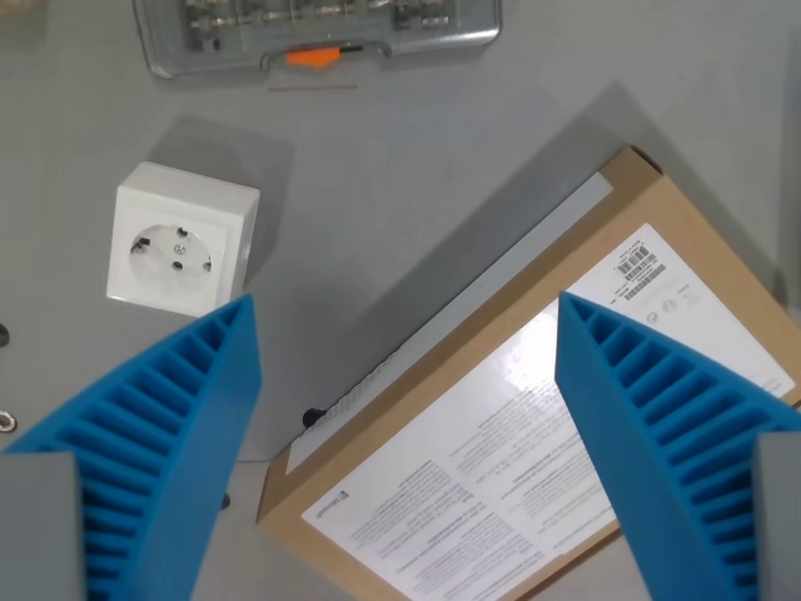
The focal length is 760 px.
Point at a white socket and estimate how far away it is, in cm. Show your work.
Position in the image: (182, 237)
Opposite edges: (165, 310), (194, 174)
Size in pixels = sqrt((194 - 165)**2 + (310 - 174)**2) = 139 px
Physical size ~ 7.3 cm
Distance from the camera = focal length * physical size / size in pixels = 760 * 7.3 / 139 = 39.9 cm
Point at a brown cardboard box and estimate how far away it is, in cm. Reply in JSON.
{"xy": [643, 197], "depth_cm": 35.4}
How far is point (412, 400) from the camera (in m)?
0.401
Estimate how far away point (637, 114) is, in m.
0.398
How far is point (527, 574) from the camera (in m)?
0.454
